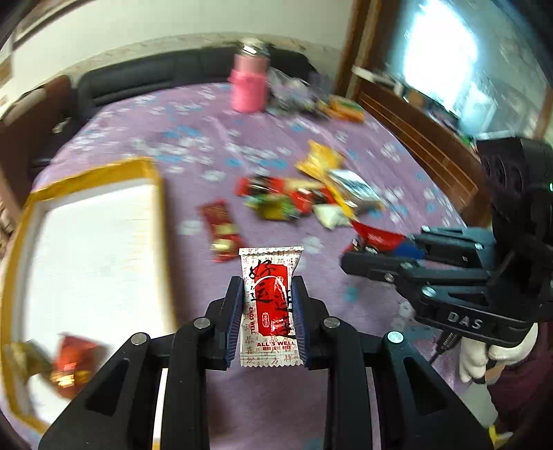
- Does the spot at pixel [313, 116] appear deeper in the image than the loose red packet located at [221, 228]?
= yes
- Pick the nearer of the wooden bench located at [415, 128] and the spot at pixel [257, 180].
= spot at pixel [257, 180]
- Depth reading at the spot at pixel [162, 186], in metres? Just the number.
= 0.264
